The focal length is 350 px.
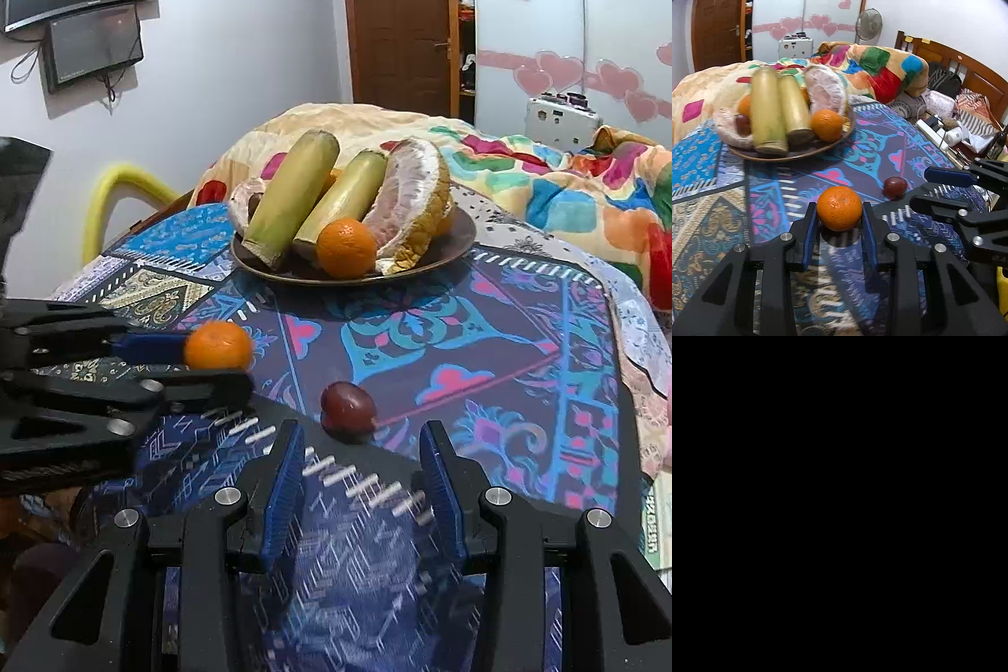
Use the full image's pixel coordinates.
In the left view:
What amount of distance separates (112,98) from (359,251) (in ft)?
4.662

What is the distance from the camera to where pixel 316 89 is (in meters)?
2.030

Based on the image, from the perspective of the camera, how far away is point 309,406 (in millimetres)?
160

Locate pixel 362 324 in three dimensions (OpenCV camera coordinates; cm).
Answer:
(1.6, -0.7, 20.1)

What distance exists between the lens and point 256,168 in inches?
26.16

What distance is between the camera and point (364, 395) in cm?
14.4

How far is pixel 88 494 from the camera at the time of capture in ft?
0.402

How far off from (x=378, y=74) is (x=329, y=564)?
2906 millimetres

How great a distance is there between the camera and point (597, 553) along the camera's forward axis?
0.046 metres

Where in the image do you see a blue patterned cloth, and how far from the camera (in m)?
(510,340), 0.178 m

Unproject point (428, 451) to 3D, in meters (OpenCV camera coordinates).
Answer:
(0.029, 0.036, 0.102)

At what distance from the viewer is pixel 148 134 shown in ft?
3.657

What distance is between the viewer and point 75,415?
8.5 cm

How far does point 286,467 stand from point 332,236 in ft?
0.459

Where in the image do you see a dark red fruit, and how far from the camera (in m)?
(349, 406), 0.141 m

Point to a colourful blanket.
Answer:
(650, 211)

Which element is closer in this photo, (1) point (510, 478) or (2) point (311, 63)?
(1) point (510, 478)

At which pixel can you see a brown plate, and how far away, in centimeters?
[460, 239], 23.6 centimeters

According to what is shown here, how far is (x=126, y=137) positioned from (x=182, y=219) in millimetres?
1104

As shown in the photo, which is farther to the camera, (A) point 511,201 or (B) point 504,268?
(A) point 511,201
